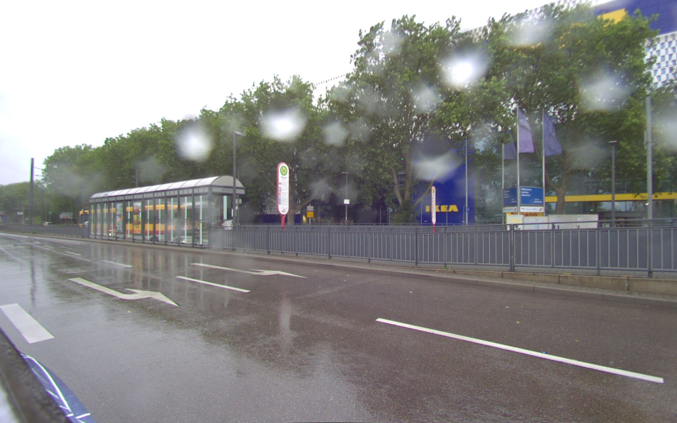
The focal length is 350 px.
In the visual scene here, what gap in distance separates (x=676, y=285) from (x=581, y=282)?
1.22 metres

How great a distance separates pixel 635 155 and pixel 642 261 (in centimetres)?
2663

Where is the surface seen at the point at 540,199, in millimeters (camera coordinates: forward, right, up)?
(30240, 17814, 911)

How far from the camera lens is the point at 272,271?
12050mm

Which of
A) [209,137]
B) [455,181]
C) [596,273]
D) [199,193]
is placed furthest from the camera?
[455,181]

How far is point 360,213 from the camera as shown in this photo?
196 feet

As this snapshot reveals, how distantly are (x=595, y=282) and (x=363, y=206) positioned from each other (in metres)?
43.4

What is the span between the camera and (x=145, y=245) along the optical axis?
1898 centimetres

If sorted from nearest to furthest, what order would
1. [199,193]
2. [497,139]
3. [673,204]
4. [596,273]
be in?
[596,273] → [199,193] → [497,139] → [673,204]

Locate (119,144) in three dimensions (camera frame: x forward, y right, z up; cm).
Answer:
(6019, -3653, 1091)

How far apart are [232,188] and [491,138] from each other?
2065cm

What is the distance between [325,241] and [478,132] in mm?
22038

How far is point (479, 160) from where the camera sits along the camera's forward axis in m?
35.9

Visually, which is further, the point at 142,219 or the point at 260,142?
the point at 260,142

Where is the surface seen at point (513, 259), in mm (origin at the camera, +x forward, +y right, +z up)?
(7124, 3654, -977)

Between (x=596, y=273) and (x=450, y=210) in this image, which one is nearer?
(x=596, y=273)

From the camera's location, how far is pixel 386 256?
9098mm

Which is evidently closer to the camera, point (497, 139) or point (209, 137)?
point (497, 139)

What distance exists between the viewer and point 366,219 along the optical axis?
59.5m

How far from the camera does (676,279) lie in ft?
18.2

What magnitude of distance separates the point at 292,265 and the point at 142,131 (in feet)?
206

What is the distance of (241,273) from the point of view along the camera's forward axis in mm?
13250

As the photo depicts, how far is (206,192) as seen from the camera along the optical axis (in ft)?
49.0
